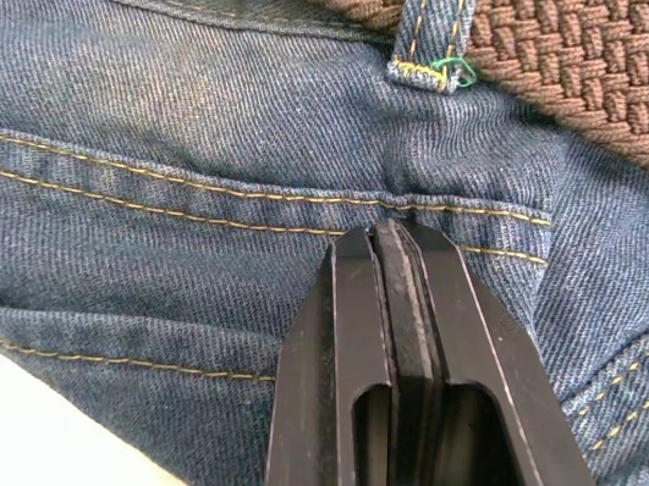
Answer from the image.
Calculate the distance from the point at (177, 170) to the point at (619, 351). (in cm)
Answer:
9.3 cm
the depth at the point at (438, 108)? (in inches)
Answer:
3.7 in
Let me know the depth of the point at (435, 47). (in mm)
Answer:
89 mm
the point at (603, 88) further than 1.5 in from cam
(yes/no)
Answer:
Yes
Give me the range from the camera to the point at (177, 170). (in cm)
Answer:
10.0 cm
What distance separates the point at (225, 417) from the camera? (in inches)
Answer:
3.6 in
